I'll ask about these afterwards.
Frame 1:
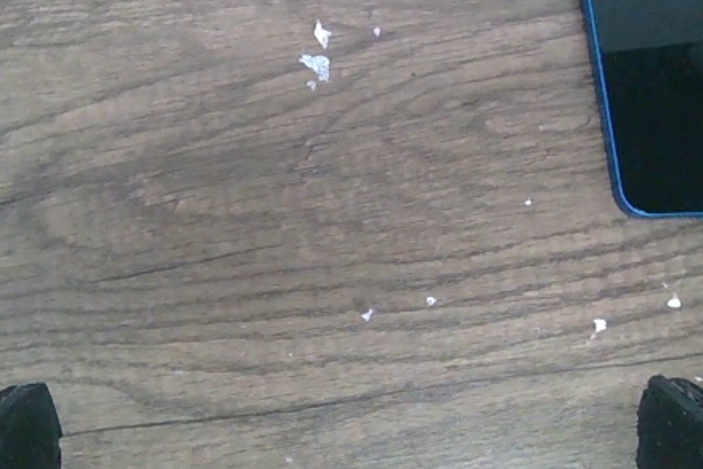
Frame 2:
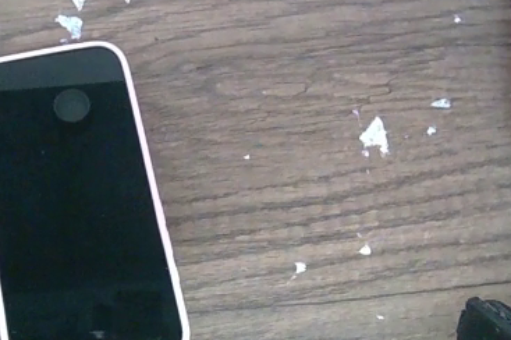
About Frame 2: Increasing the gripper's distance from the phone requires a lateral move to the right.
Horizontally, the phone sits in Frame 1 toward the right.
